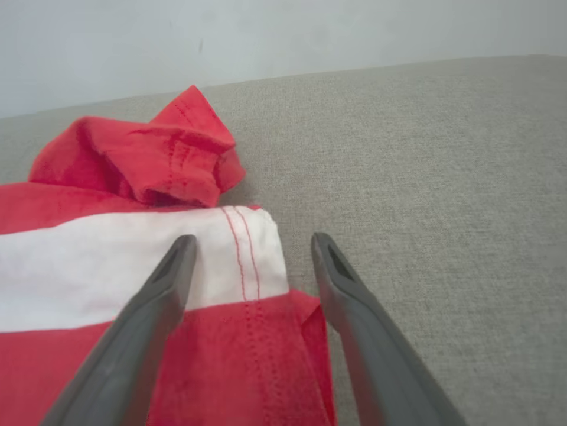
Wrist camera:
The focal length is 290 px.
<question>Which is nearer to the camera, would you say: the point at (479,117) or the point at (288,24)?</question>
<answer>the point at (479,117)</answer>
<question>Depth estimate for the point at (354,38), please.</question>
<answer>43.6 cm</answer>
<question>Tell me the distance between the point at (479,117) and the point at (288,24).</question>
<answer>31.0 cm</answer>
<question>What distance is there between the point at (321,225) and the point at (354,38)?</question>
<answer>38.2 cm</answer>
